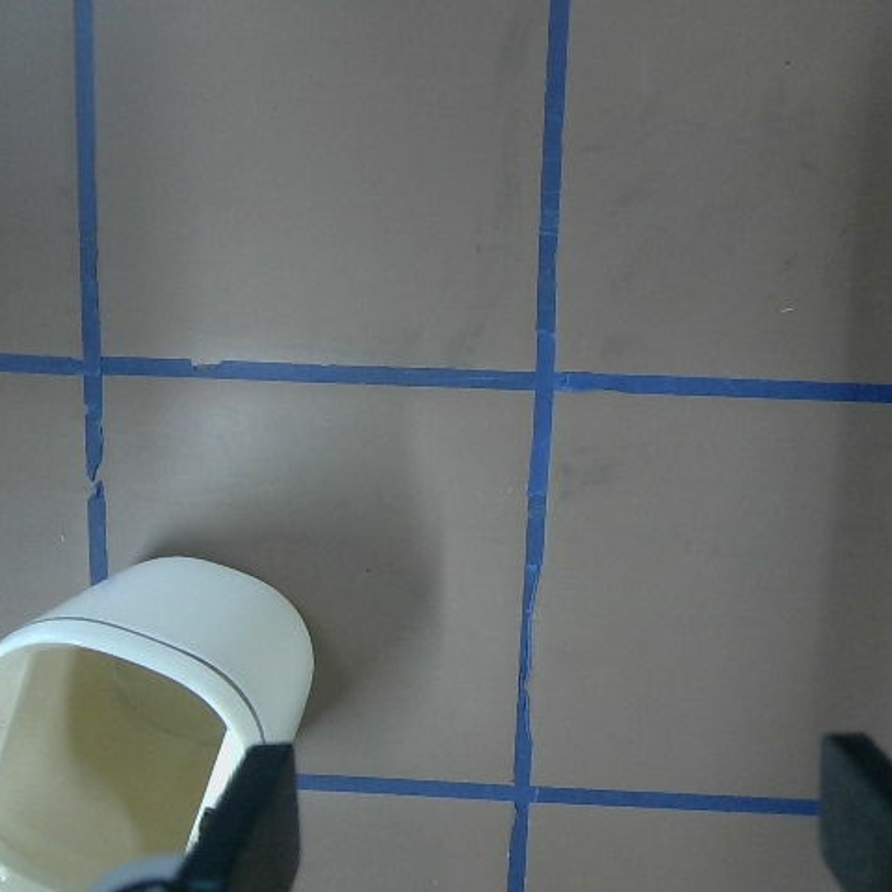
You're trying to reach the can at column 196, row 642. Move left or right?
A) right
B) left
Answer:
B
From the fingertips, how far forward (along the gripper axis) is the can at column 196, row 642?
A) 11.2cm
B) 20.7cm
Answer:
B
